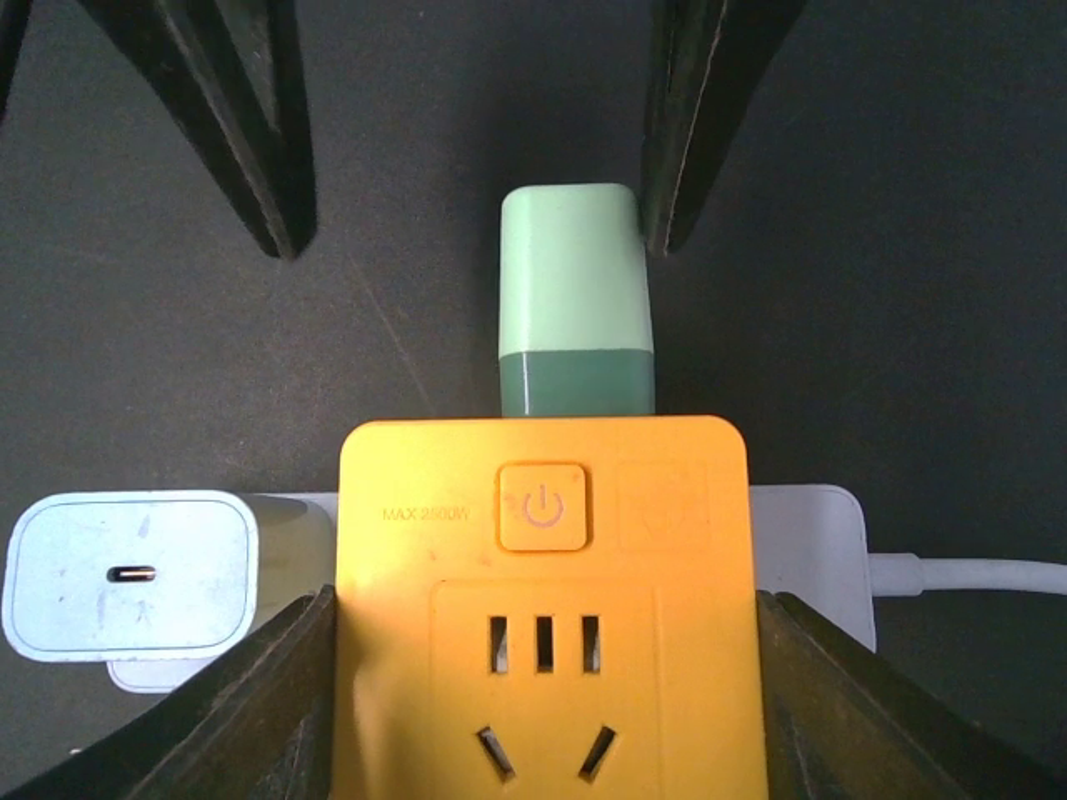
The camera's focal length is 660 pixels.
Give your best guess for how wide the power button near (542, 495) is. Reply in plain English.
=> It's about 1.2 centimeters across.
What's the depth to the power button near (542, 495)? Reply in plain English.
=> Approximately 9.2 centimeters.
